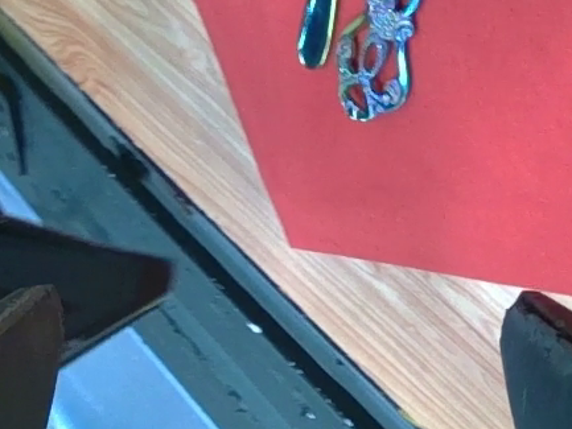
(1) Hey, which is nearer the camera, point 78,371 or point 480,100?
Solution: The nearer one is point 480,100.
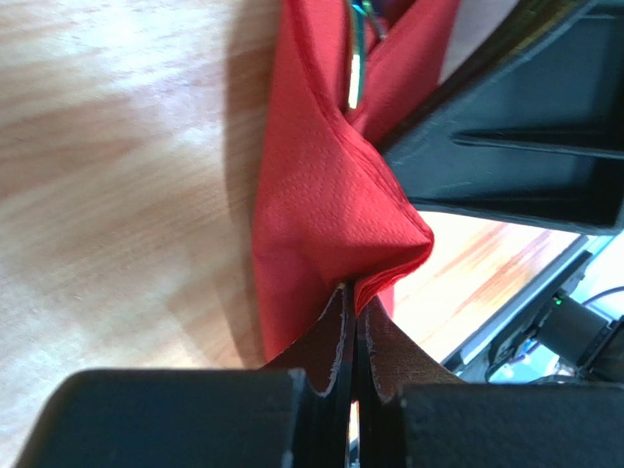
(2) Hey, which is nearer the camera, point 604,312 or point 556,127?
Solution: The nearer one is point 556,127.
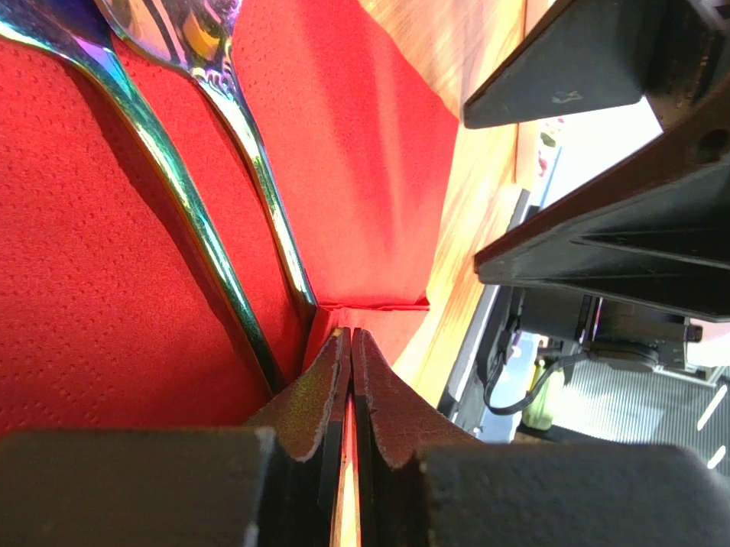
(3) Hey, which is nearer the camera, point 712,431 or point 78,45?
Solution: The nearer one is point 78,45.
